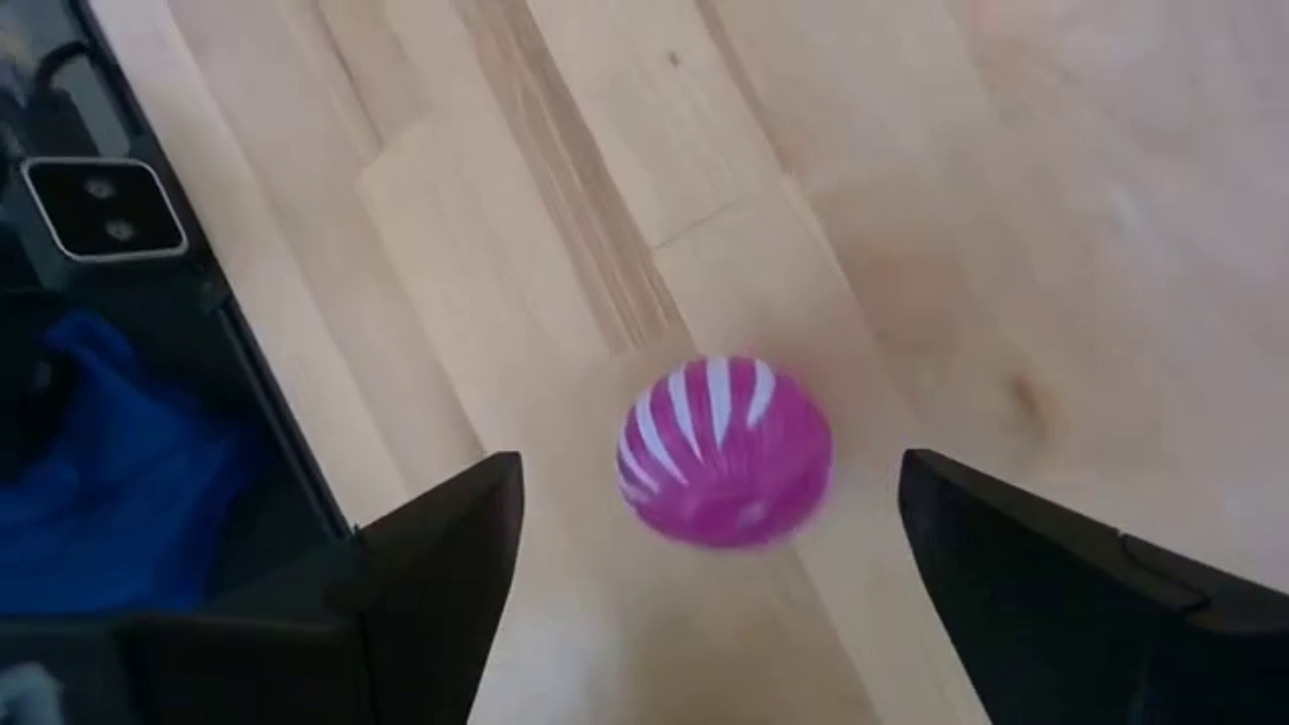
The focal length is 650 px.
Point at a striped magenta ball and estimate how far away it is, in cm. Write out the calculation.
Position in the image: (726, 454)
Opposite edges: (617, 453), (832, 453)
Size in pixels = 832 - 617 = 215 px
Actual size ≈ 5.1 cm
Distance from the camera = focal length × actual size / size in pixels = 650 × 5.1 / 215 = 15.4 cm
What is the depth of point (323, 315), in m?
0.257
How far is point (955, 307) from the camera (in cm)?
15.9
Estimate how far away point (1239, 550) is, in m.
0.144
